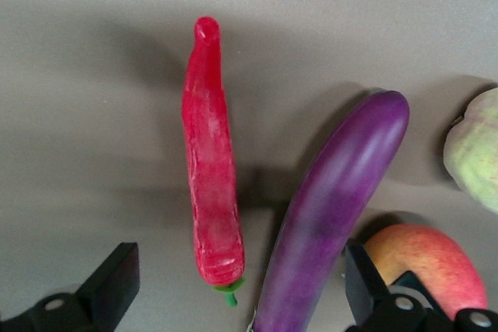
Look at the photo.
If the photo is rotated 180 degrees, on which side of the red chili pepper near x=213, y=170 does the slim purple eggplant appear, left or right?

left

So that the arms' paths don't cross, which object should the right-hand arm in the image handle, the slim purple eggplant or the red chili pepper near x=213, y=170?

the slim purple eggplant

